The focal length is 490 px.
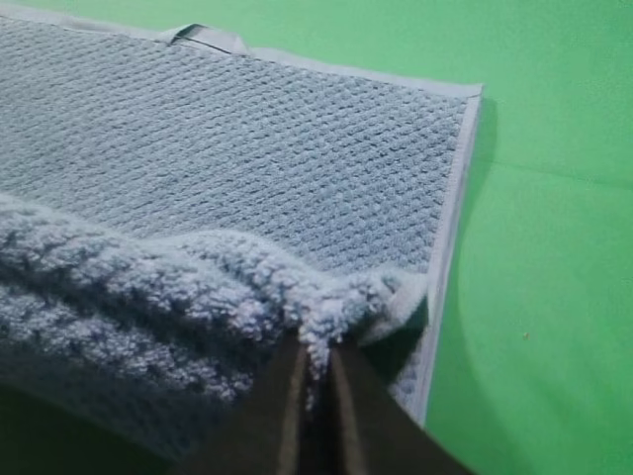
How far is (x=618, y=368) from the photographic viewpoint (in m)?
0.259

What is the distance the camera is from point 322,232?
0.274 meters

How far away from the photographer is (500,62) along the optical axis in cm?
34.7

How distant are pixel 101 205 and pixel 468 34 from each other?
0.921 feet

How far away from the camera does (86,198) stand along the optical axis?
0.301m

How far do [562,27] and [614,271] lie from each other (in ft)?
0.608

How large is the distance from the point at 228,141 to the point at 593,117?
23.9 cm

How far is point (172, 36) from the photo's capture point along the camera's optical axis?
0.349 meters

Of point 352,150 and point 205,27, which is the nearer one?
point 352,150

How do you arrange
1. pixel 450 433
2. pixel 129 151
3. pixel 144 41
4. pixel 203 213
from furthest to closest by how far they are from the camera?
pixel 144 41
pixel 129 151
pixel 203 213
pixel 450 433

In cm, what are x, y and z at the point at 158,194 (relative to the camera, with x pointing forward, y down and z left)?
(29.8, -1.9, 9.6)

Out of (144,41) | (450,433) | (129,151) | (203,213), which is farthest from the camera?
(144,41)

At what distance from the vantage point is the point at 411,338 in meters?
0.270

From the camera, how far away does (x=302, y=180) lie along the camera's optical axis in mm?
293

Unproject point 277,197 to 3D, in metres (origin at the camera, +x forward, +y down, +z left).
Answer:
(0.289, -0.016, 0.023)

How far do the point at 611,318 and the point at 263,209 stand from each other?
203mm

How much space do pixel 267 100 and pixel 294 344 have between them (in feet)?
0.803

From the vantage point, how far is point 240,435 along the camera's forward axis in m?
0.074

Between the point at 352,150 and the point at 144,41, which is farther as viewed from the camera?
the point at 144,41

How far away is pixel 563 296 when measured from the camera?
277 mm

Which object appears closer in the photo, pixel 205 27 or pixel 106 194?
pixel 106 194

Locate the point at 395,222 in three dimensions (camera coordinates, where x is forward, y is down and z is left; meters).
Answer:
(0.271, -0.002, -0.044)

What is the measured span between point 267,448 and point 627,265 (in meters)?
0.280
